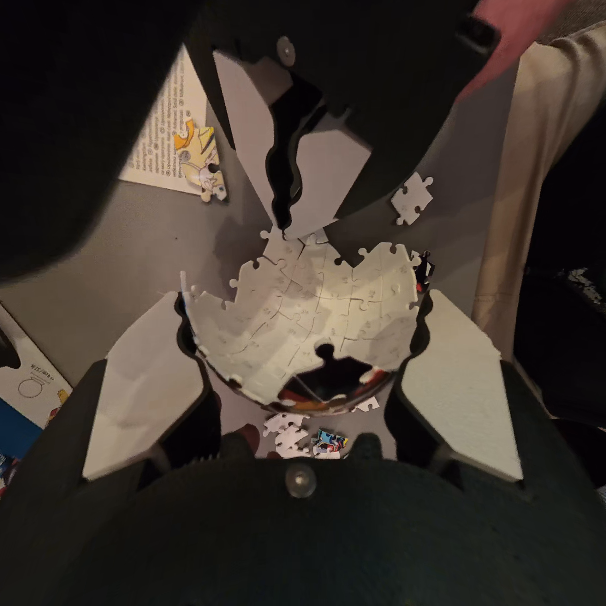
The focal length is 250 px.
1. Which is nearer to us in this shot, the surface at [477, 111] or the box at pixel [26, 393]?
The box at pixel [26, 393]
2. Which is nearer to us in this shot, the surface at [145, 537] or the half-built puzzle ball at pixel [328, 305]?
The surface at [145, 537]
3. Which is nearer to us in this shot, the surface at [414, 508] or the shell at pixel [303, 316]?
The surface at [414, 508]
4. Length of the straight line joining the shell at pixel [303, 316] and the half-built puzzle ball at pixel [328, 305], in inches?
0.8 inches
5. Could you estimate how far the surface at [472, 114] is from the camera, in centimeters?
18.5 centimeters
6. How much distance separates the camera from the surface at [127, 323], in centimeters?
17.6 centimeters
